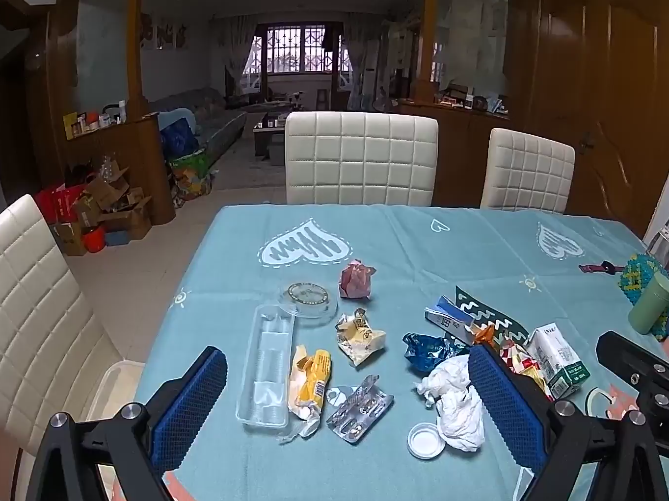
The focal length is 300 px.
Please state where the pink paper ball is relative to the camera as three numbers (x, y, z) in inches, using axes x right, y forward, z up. (0.5, 16.1, -1.0)
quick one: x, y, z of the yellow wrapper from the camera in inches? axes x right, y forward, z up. (-1.6, 12.1, -5.0)
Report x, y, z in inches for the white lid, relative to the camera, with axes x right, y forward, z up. (3.2, 10.6, -7.4)
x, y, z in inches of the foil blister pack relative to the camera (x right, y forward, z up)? (0.5, 11.8, -6.3)
